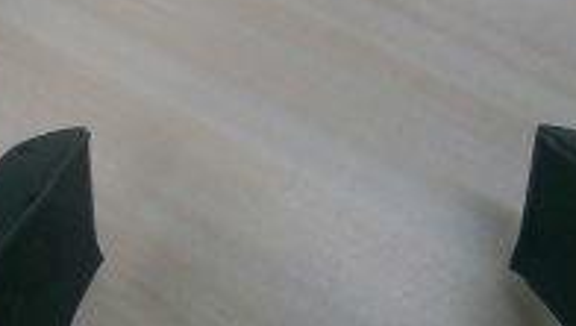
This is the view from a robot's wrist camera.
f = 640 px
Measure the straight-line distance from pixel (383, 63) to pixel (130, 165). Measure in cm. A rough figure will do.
roughly 5 centimeters
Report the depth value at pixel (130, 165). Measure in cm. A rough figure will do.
roughly 12 centimeters
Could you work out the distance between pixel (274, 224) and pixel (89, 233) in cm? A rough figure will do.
roughly 3 centimeters
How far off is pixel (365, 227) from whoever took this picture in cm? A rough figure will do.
roughly 12 centimeters
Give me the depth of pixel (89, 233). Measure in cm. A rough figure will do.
roughly 10 centimeters
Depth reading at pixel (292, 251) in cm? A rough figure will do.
roughly 11 centimeters
